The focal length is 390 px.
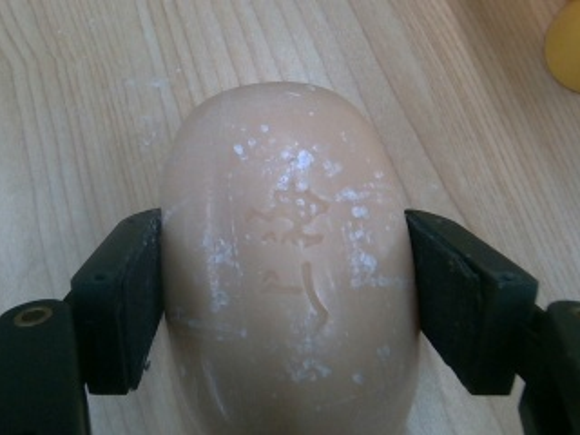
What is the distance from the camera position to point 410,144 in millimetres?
119

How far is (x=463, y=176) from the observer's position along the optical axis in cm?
11.9

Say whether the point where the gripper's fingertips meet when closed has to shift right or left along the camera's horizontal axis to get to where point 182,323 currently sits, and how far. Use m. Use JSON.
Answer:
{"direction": "left", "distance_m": 0.020}

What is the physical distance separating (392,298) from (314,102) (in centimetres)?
4.5

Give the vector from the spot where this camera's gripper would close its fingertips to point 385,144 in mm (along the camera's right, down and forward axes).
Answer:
(29, -30, 6)

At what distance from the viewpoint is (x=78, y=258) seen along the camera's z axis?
3.97 inches

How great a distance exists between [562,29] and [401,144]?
0.187ft

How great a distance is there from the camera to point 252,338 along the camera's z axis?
0.073 m

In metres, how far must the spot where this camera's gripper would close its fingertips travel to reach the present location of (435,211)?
0.044

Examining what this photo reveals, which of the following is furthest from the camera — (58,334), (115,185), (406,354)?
(115,185)

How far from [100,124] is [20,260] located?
44 millimetres

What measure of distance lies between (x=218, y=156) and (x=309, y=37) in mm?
63

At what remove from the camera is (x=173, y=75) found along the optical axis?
11.5 centimetres

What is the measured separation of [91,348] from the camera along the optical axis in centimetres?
6.4

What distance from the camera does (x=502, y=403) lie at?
0.337 ft

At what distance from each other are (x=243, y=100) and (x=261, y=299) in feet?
0.144

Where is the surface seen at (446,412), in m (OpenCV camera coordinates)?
(0.040, 0.050, 0.105)

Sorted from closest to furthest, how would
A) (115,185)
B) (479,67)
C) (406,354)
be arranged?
(406,354), (115,185), (479,67)

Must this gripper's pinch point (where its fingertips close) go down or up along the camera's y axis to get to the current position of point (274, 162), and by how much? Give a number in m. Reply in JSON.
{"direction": "up", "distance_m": 0.020}

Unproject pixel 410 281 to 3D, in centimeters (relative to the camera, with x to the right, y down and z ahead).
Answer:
(2.6, 1.4, 8.7)

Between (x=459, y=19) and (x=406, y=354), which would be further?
(x=459, y=19)

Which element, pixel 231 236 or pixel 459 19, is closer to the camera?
pixel 231 236

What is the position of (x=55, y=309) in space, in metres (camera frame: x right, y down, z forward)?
(-0.039, 0.015, 0.062)

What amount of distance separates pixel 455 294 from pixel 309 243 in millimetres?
29

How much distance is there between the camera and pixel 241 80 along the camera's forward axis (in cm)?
11.7

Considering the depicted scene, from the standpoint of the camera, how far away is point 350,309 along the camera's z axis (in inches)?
3.03

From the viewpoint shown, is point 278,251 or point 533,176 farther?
point 533,176
